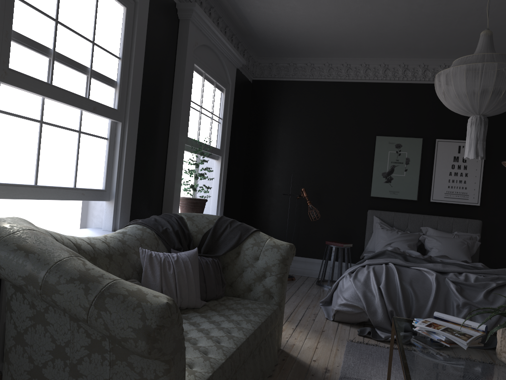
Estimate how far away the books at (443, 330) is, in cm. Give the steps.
Edge pixels: (419, 322), (470, 338)
Real size ≈ 33.5 cm
Size in the image = sqrt((470 - 419)^2 + (338 - 322)^2) = 53 px
Focal length ≈ 440 px
Distance = focal length * real size / size in the image = 440 * 33.5 / 53 = 278.1 cm
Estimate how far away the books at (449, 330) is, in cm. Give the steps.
Edge pixels: (419, 321), (475, 337)
Real size ≈ 36.5 cm
Size in the image = sqrt((475 - 419)^2 + (337 - 321)^2) = 58 px
Distance = focal length * real size / size in the image = 440 * 36.5 / 58 = 276.9 cm
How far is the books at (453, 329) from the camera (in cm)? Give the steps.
Edge pixels: (416, 321), (480, 340)
Real size ≈ 40.6 cm
Size in the image = sqrt((480 - 416)^2 + (340 - 321)^2) = 67 px
Distance = focal length * real size / size in the image = 440 * 40.6 / 67 = 266.6 cm
